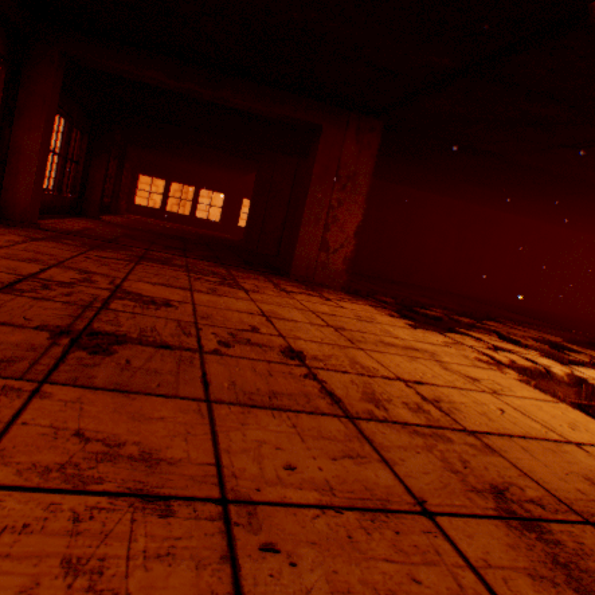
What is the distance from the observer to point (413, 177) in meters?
10.5

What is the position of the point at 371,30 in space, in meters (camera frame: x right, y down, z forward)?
(0.68, -2.48, 3.82)

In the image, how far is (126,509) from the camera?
3.11 ft

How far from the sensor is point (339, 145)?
6.38 m

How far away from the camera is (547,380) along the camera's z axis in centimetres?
413

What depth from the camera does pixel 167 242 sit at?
815 centimetres

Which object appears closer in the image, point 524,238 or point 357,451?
point 357,451

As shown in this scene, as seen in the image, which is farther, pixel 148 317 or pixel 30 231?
pixel 30 231

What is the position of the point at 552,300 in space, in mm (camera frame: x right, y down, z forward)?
(8141, 15, 14302)

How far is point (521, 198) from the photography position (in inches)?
405

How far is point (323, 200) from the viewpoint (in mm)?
6483

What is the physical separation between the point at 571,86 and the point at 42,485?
5.20m

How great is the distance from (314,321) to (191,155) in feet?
42.1

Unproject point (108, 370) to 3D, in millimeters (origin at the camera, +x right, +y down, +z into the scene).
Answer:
(-727, 271, 1633)

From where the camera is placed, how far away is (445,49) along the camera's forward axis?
3.92m

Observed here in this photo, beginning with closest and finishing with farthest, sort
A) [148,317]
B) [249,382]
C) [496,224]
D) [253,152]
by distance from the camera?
[249,382], [148,317], [253,152], [496,224]

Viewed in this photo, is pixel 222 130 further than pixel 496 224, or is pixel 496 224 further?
pixel 496 224

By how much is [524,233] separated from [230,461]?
1446 cm

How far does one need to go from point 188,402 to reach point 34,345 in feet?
2.33

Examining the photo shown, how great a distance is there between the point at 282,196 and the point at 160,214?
1064 centimetres

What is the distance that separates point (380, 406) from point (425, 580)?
3.26ft

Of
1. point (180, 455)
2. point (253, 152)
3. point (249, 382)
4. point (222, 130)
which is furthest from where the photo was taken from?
point (253, 152)

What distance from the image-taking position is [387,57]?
430cm
